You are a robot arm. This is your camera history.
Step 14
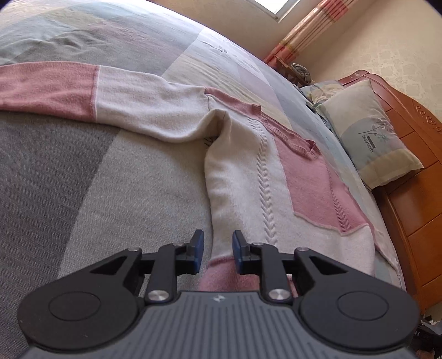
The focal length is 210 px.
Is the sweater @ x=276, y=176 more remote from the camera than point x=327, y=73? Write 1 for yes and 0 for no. 0
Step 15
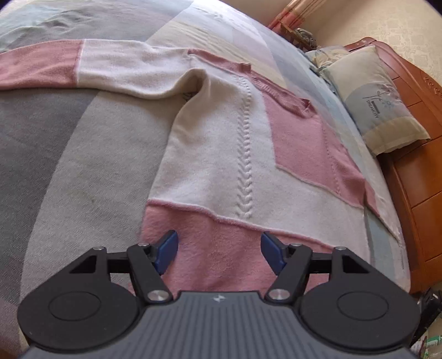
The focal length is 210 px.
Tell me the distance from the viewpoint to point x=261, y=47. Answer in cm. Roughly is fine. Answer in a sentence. In camera coordinates, point x=261, y=47 has a depth of 60 cm.
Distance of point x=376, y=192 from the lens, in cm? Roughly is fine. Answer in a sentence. From the look of it, point x=376, y=192 is 56 cm from the camera.
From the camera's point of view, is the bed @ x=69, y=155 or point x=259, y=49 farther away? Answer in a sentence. Measured from the camera, the farther of point x=259, y=49 and the bed @ x=69, y=155 is point x=259, y=49.
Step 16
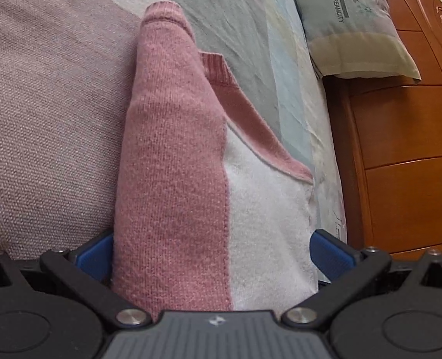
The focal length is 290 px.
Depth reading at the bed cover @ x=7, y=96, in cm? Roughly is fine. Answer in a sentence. In camera coordinates, the bed cover @ x=7, y=96 has a depth of 10 cm.
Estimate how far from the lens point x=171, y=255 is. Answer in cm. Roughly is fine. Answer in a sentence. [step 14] In camera coordinates, point x=171, y=255 has a depth of 9 cm.
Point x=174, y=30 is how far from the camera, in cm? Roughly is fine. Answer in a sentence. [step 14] The camera depth at point x=174, y=30 is 55 cm.
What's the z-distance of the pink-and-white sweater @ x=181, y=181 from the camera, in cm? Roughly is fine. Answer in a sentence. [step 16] Measured from the camera, the pink-and-white sweater @ x=181, y=181 is 13 cm away.
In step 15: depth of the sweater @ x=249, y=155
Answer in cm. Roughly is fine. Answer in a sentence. The sweater @ x=249, y=155 appears at a camera distance of 26 cm.
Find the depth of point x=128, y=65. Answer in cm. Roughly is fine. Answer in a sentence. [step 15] In camera coordinates, point x=128, y=65 has a depth of 22 cm.
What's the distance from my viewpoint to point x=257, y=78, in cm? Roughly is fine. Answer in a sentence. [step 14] The estimated depth of point x=257, y=78 from the camera is 68 cm.
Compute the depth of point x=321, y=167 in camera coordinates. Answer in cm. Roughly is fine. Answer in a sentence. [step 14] Relative to the camera, point x=321, y=167 sits at a depth of 46 cm.
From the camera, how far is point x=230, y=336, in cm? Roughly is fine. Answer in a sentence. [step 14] Seen from the camera, point x=230, y=336 lies at a depth of 4 cm.
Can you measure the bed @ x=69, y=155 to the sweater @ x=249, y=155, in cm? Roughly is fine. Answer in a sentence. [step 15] Between the bed @ x=69, y=155 and the sweater @ x=249, y=155, the distance is 21 cm.
